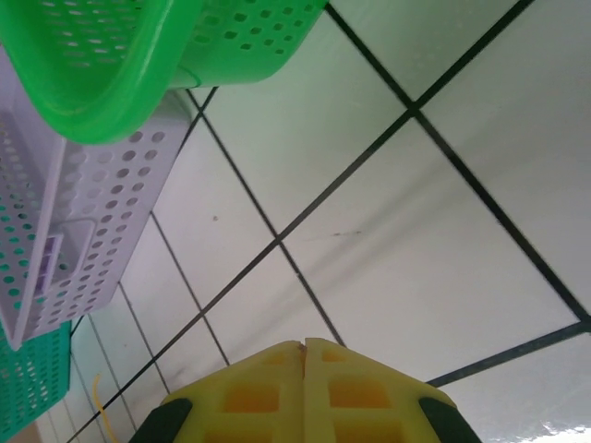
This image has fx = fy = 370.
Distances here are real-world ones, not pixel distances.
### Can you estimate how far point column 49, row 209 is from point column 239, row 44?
It comes to 5.8 inches.

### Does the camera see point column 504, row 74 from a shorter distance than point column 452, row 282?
Yep.

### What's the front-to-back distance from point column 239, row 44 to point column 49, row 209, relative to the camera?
That's about 2.4 inches.

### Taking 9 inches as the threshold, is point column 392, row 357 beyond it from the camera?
Nope.

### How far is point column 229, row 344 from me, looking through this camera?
That's 9.9 inches.

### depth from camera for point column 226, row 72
Somewhere near 6.1 inches.

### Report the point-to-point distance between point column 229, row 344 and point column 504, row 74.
I'd say 8.6 inches.

